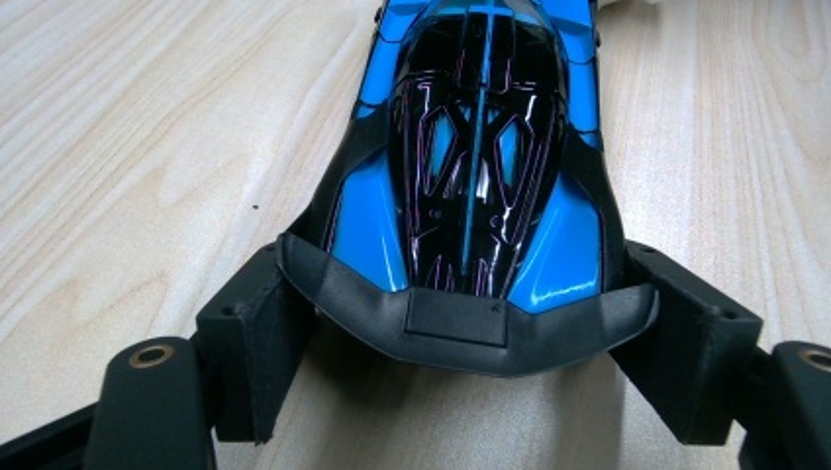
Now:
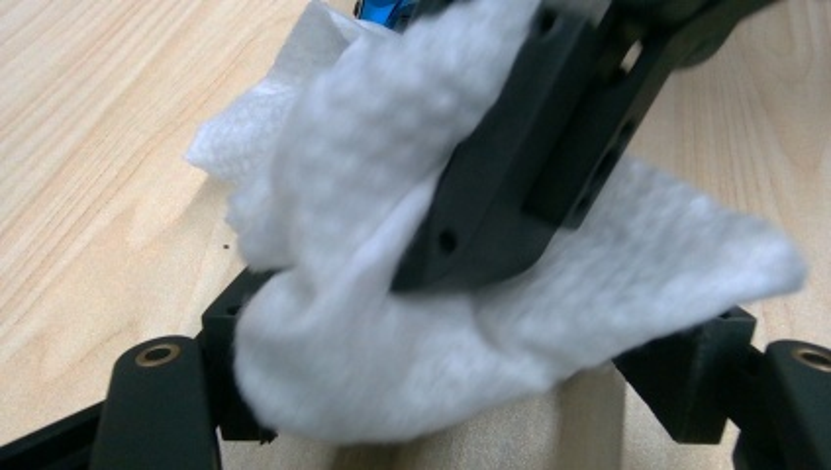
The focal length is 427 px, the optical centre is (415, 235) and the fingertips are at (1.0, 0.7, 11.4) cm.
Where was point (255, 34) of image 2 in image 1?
[287, 9]
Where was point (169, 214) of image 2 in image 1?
[200, 174]
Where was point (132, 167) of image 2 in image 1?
[164, 128]
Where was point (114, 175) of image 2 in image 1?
[146, 135]
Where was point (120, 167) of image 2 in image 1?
[152, 127]
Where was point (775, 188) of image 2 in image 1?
[789, 178]
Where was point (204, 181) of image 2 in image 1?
[235, 144]
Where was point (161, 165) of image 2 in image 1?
[192, 128]
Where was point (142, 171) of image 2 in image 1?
[173, 132]
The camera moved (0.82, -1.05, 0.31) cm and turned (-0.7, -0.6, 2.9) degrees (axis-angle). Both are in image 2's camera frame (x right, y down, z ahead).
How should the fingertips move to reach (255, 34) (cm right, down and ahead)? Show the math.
Match in image 1: (287, 9)
Lens distortion: small
Corrected for the turn = (287, 9) rotated by (0.7, 0.6, -2.9) degrees = (280, 10)
Parallax in x = 280 − 255 = 25 px
Pixels from centre = 280 − 415 = -135 px
Depth = (focal length × move right − pixels from centre × move ahead) / parallax = (427 × 0.82 − (-135) × 0.31) / 25 = (350.14 − (-41.85)) / 25 = 391.99 / 25 = 15.7 cm
Right of the camera = (x − centre x) × depth / focal length = (255 − 415) × 15.7 / 427 = -5.9 cm
Down from the camera = (y − centre y) × depth / focal length = (34 − 235) × 15.7 / 427 = -7.4 cm
From the fingertips = (right, down, depth) − fingertips = (-5.9, -7.4, 15.7) − (1.0, 0.7, 11.4) = (-6.9, -8.1, 4.3) cm
Would the fingertips close on that exact spot? no
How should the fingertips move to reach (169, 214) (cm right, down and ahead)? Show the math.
Match in image 1: (200, 174)
Lens distortion: small
Corrected for the turn = (200, 174) rotated by (0.7, 0.6, -2.9) degrees = (202, 180)
Parallax in y = 180 − 214 = -34 px
Pixels from centre = 180 − 235 = -55 px
Depth = (focal length × move down − pixels from centre × move ahead) / parallax = (427 × (-1.05) − (-55) × 0.31) / (-34) = (-448.35 − (-17.05)) / (-34) = -431.3 / (-34) = 12.7 cm
Right of the camera = (x − centre x) × depth / focal length = (169 − 415) × 12.7 / 427 = -7.3 cm
Down from the camera = (y − centre y) × depth / focal length = (214 − 235) × 12.7 / 427 = -0.6 cm
From the fingertips = (right, down, depth) − fingertips = (-7.3, -0.6, 12.7) − (1.0, 0.7, 11.4) = (-8.3, -1.3, 1.3) cm
Would the fingertips close on that exact spot? no
